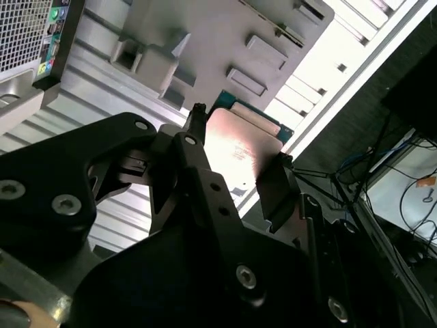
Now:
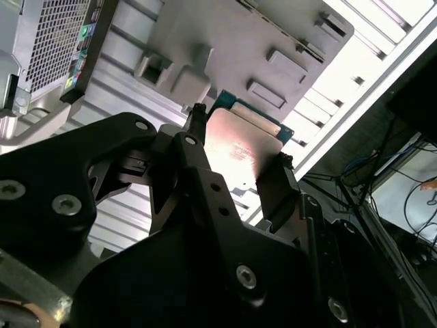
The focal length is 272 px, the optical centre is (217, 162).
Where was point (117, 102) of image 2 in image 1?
[96, 91]
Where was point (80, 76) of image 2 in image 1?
[54, 62]
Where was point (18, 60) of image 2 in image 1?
out of view
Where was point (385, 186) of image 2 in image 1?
[380, 183]
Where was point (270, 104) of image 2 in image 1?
[250, 92]
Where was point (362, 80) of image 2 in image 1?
[345, 67]
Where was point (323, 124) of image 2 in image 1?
[306, 113]
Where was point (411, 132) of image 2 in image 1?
[406, 129]
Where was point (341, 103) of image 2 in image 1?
[324, 91]
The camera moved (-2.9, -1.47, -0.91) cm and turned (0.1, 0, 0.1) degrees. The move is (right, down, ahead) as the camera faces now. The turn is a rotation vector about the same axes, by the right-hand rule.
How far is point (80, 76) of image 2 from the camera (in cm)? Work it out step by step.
Same point in image 1: (54, 62)
Lens distortion: small
Corrected for the turn = (54, 62) rotated by (-0.1, 0, -0.1) degrees = (54, 63)
Shift in x = 54 - 80 = -26 px
Pixels from centre = 54 - 217 = -163 px
Depth = (focal length * move right - pixels from centre * move ahead) / shift = (272 * (-2.9) - (-163) * (-0.91)) / (-26) = (-788.8 - 148.33) / (-26) = -937.13 / (-26) = 36.0 cm
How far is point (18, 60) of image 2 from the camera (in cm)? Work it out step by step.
Same point in image 1: out of view, so can't triangulate
Estimated depth: about 21.2 cm
